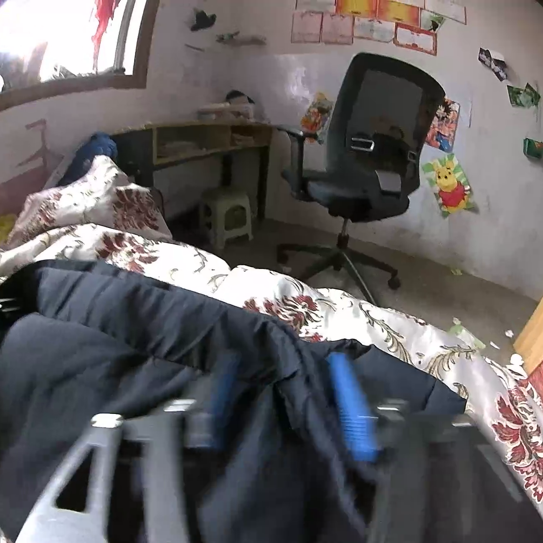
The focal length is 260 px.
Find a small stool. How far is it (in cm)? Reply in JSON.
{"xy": [224, 208], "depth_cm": 138.4}
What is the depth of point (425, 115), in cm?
68.6
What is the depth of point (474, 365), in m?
0.273
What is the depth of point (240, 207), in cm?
146.5
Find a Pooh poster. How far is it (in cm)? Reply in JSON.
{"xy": [447, 178], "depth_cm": 130.4}
